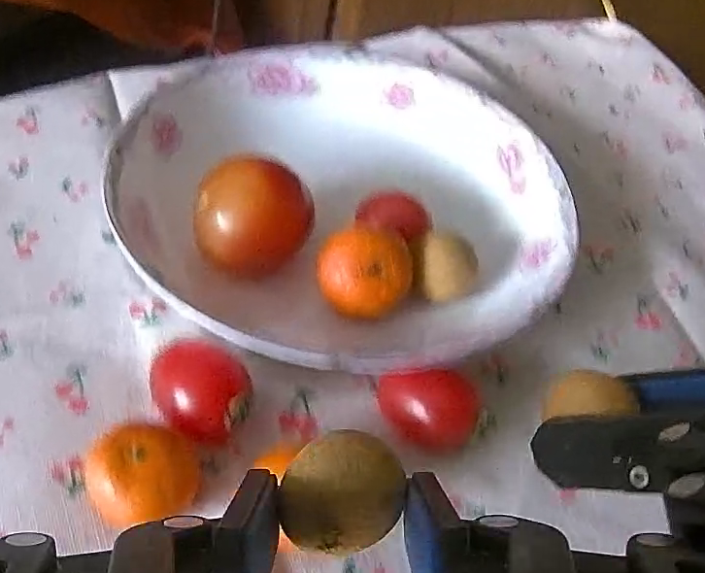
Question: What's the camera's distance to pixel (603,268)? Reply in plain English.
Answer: Pixel (603,268) lies at roughly 312 mm from the camera.

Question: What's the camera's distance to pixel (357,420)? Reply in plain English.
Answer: Pixel (357,420) lies at roughly 241 mm from the camera.

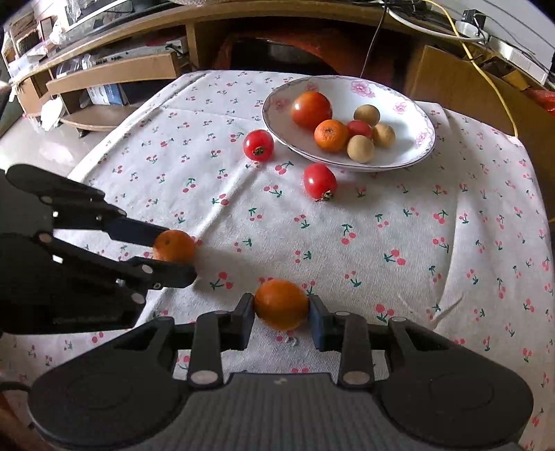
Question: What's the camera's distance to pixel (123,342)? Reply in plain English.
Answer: Pixel (123,342) lies at roughly 65 mm from the camera.

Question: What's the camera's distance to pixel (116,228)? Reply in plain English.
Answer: Pixel (116,228) lies at roughly 162 mm from the camera.

